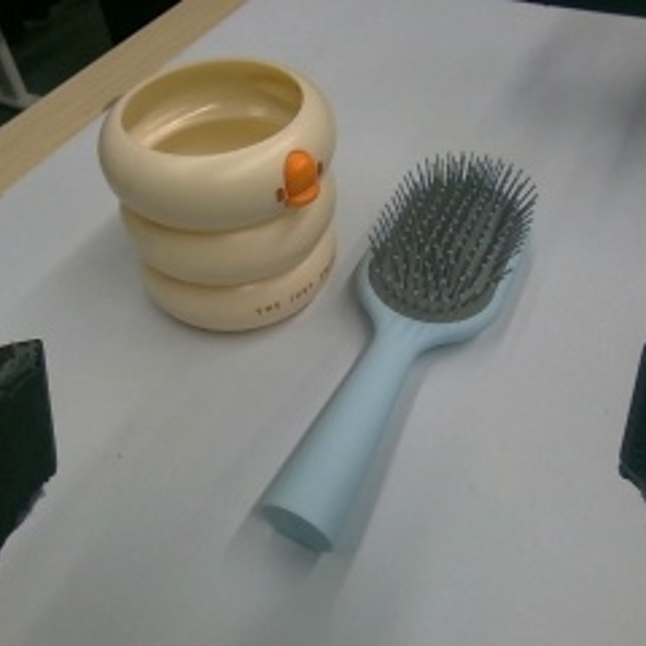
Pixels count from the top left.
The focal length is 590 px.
### Could you estimate how far the holder seen at column 222, row 189 is from the camera?
about 227 millimetres

### will need to grip the holder seen at column 222, row 189, how wide is it
about 94 millimetres

### Along the viewing direction, how far away is the brush handle seen at column 348, row 445?
about 226 millimetres

